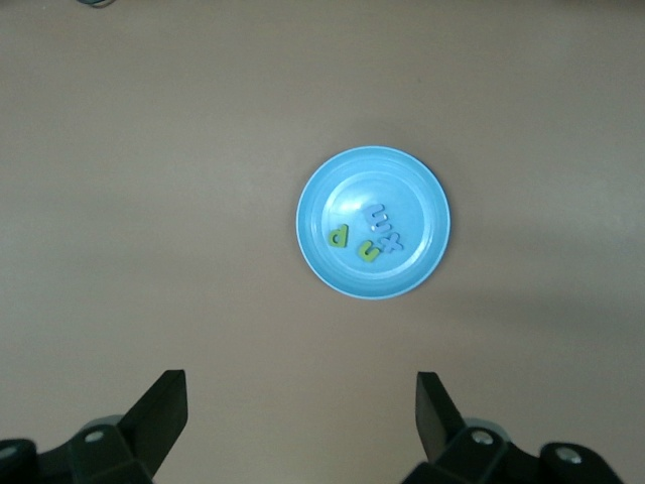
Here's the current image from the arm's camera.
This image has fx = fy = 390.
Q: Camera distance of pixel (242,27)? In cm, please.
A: 54.4cm
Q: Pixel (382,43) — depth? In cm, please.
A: 51.0cm
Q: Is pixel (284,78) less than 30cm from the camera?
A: no
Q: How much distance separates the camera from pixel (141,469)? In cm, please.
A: 8.5cm
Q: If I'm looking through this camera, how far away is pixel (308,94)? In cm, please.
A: 53.4cm
